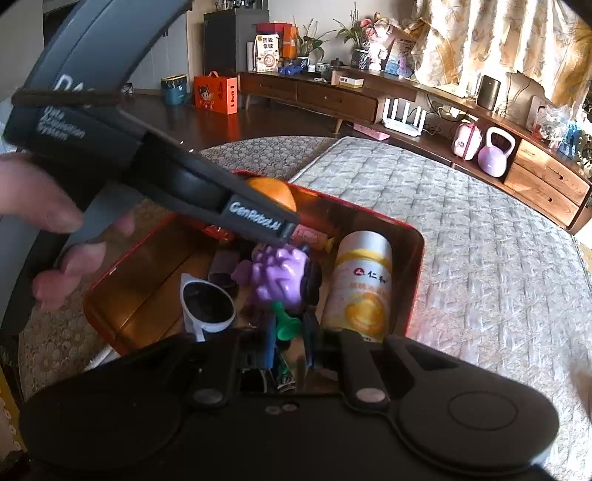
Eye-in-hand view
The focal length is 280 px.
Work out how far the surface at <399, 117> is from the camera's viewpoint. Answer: roughly 147.6 cm
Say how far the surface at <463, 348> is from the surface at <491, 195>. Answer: roughly 32.6 cm
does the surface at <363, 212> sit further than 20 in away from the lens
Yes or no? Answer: no
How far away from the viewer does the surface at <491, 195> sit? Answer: roughly 37.3 cm
